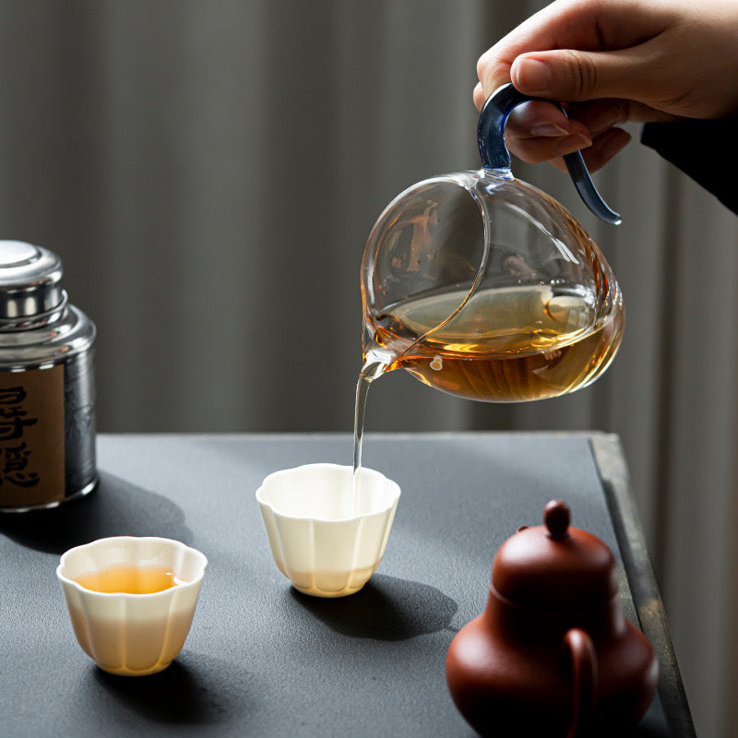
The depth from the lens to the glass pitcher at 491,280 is 66.0 centimeters.
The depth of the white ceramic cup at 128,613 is 62.5 centimeters.
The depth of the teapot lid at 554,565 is 57.8 centimeters.
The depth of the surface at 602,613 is 58.3 centimeters.
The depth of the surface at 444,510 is 79.6 centimeters.
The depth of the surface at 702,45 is 74.3 centimeters.
